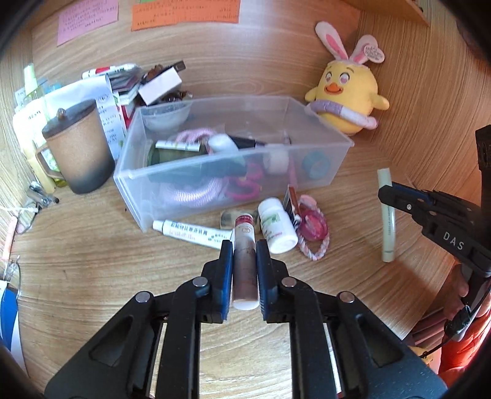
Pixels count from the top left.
<question>Would the claim 'the red-capped cosmetic tube at (244, 242) sits to the left of the yellow plush chick from the camera's view' be a mistake?</question>
<answer>No.</answer>
<question>If the frame were rotated by one half-turn, where would the yellow plush chick sit relative to the white ointment tube at (192, 233), left or right?</question>
<answer>Left.</answer>
<question>Cutting a taut straight cable from the camera to each object, which object, the white pill bottle at (276, 229) or the yellow plush chick, gets the shorter cable?</question>
<answer>The white pill bottle.</answer>
<question>A scanner reads this picture one horizontal line at a time, beginning with the bottom line. Which of the yellow plush chick or the red-capped cosmetic tube at (244, 242) does it reach first?</question>
<answer>The red-capped cosmetic tube.</answer>
<question>Assuming the lens faces south, is the white ointment tube at (192, 233) east or west of the white pill bottle at (276, 229)?</question>
<answer>East.</answer>
